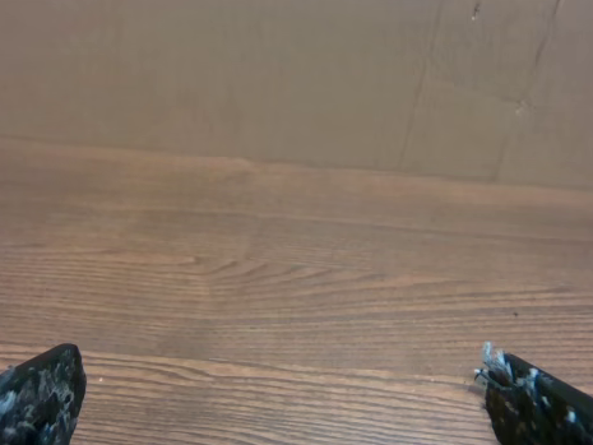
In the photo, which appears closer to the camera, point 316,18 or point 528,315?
point 528,315

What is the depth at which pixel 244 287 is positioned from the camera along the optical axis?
372 mm

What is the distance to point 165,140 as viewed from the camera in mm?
613

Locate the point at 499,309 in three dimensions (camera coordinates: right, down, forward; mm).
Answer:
(185, 79, 377)

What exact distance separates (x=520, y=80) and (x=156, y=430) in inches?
23.34

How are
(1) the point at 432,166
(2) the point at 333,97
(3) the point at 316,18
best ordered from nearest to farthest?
(3) the point at 316,18
(2) the point at 333,97
(1) the point at 432,166

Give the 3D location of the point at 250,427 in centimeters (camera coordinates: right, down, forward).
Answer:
(-2.9, 12.8, 25.7)

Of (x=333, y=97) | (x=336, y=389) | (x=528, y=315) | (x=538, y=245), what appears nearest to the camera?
(x=336, y=389)

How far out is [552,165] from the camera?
0.62m

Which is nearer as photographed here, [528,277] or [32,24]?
[528,277]

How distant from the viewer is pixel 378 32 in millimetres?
534

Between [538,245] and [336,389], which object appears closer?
[336,389]

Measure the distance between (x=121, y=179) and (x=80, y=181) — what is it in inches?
1.89

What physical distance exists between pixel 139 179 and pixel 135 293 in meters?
0.23

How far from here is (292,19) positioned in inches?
20.81

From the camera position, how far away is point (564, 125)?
0.59 meters

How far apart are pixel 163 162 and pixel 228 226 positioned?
0.19 m

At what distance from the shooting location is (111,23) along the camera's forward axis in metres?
0.53

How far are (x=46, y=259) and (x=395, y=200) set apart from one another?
1.321 feet

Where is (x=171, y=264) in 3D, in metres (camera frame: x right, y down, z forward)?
(-0.118, 0.040, 0.390)

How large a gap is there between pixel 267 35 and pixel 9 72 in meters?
0.36

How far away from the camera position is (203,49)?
548 mm

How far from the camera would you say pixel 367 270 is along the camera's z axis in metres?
0.41
